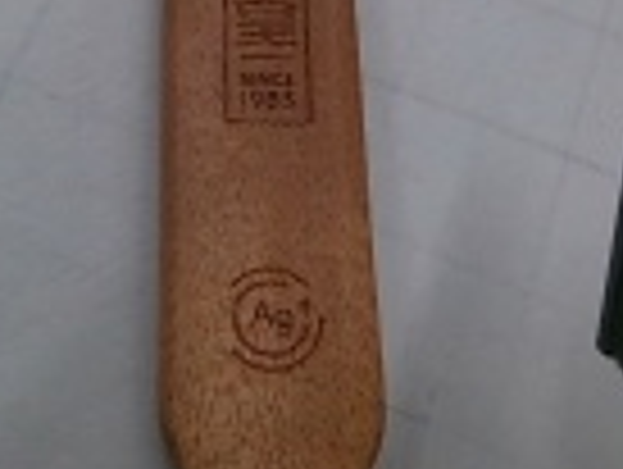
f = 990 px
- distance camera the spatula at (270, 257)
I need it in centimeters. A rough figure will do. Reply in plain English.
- In this image, the depth of the spatula at (270, 257) is roughly 11cm.
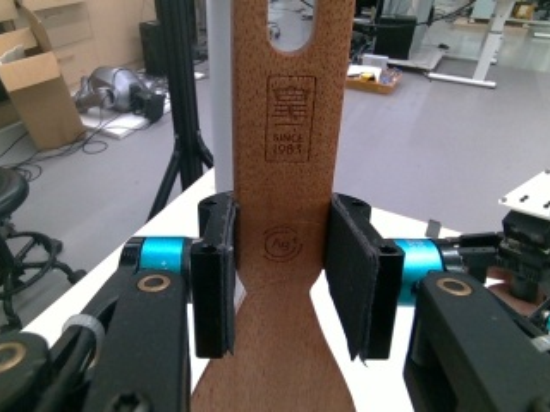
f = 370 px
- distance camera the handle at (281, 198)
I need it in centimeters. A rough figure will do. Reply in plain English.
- In this image, the depth of the handle at (281, 198) is roughly 9cm.
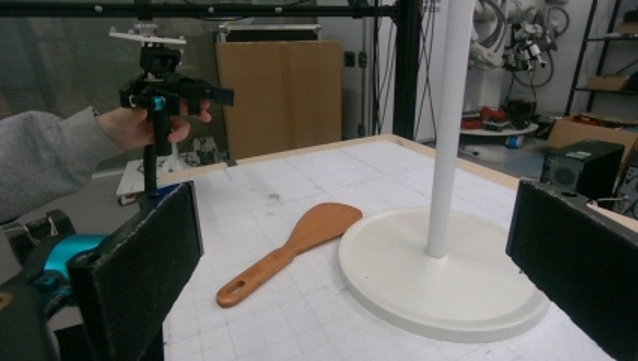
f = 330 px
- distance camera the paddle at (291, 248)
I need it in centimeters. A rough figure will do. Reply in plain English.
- In this image, the depth of the paddle at (291, 248) is roughly 37cm.
